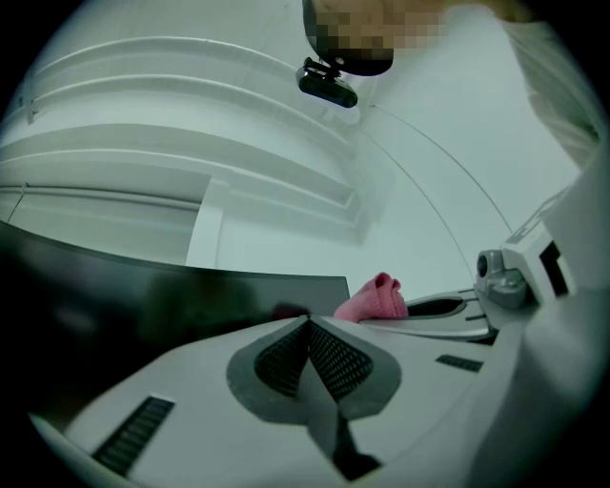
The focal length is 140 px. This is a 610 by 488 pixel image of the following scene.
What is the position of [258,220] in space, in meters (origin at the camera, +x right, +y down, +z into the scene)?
(-0.215, -0.104, 0.639)

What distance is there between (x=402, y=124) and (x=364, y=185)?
0.56 metres

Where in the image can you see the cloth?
(376, 298)

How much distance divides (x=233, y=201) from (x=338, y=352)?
2.241 feet

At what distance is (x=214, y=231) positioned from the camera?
461 millimetres

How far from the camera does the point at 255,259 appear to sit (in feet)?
1.82

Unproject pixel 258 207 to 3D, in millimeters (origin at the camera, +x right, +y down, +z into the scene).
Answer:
(-227, -175, 669)

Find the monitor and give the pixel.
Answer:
[143, 296]

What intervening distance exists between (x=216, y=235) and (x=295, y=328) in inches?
19.14

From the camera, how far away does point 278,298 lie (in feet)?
0.56

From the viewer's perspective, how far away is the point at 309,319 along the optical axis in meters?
0.10

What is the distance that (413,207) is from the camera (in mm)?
746

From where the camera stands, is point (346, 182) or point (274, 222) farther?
point (346, 182)

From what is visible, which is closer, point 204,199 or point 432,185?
point 204,199

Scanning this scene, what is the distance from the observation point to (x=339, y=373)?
2.66 inches

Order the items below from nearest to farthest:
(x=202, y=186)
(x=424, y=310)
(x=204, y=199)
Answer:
(x=424, y=310)
(x=204, y=199)
(x=202, y=186)

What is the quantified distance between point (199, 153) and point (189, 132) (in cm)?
13.1

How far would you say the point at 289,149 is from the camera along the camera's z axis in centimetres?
80.7

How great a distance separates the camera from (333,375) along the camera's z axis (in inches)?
2.85
